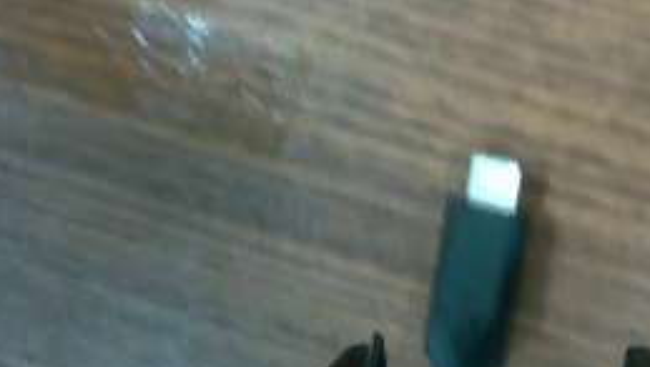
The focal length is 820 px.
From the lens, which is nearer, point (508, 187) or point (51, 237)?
point (508, 187)

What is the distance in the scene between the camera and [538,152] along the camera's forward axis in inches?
4.50

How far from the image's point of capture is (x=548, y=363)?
4.64 inches

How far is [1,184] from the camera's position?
13.8 cm

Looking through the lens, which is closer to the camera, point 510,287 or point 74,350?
point 510,287

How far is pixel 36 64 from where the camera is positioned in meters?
0.134

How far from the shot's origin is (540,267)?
0.116m

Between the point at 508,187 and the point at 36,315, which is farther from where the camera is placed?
the point at 36,315

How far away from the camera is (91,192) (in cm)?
13.4

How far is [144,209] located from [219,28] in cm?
3.0

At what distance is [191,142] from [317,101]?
0.066 feet

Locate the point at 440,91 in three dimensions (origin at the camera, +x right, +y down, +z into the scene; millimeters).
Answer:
(17, -13, 117)

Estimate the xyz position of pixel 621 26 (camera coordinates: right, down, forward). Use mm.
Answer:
(42, -22, 109)

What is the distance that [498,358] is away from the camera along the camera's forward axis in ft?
0.391

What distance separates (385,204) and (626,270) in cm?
3.6

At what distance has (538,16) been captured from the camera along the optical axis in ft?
0.368

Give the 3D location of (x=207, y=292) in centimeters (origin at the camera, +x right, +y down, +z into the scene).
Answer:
(-1.7, 1.6, 13.1)

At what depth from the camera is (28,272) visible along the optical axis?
138 millimetres

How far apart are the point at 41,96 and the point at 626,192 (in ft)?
0.292
